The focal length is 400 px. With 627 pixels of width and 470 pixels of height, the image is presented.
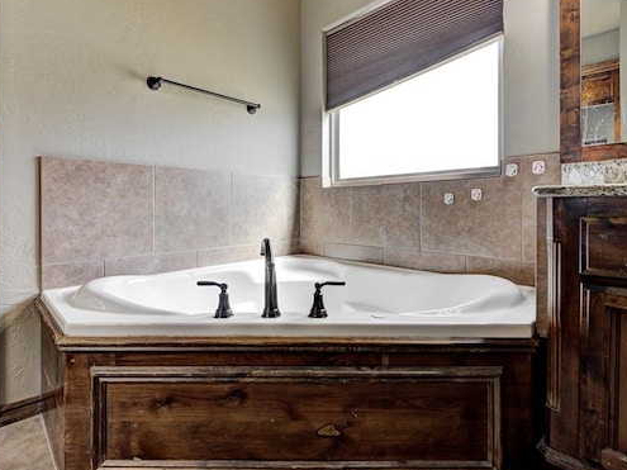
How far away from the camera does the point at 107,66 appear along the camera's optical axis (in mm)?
1723

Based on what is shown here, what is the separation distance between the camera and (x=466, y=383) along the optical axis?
1151 millimetres

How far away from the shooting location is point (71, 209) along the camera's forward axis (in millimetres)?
1631

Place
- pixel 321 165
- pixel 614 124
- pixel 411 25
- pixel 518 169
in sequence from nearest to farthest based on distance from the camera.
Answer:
pixel 614 124, pixel 518 169, pixel 411 25, pixel 321 165

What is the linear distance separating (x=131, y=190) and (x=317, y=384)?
1274mm

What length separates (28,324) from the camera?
156 centimetres

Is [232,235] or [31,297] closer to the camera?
[31,297]

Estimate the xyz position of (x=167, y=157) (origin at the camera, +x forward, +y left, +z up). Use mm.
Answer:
(1954, 744, 394)

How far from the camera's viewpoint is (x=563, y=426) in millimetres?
1097

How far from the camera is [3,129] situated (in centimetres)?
145

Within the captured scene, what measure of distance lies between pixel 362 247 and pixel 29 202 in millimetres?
1621

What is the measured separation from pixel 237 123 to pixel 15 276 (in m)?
1.34

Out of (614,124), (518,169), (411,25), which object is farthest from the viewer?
(411,25)

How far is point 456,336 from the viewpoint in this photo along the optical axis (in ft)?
3.73

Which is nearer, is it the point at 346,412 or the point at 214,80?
the point at 346,412

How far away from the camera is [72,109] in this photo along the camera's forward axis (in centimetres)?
163

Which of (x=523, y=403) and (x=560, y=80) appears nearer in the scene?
(x=523, y=403)

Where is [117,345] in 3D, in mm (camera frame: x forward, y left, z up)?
(1070, 545, -304)

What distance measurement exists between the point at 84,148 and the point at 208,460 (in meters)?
1.36

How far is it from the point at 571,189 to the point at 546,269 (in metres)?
0.26

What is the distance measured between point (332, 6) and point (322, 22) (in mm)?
108

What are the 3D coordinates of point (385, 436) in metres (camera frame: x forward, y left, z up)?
(1.15, -0.20, -0.57)

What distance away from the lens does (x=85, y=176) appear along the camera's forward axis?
1.66 m
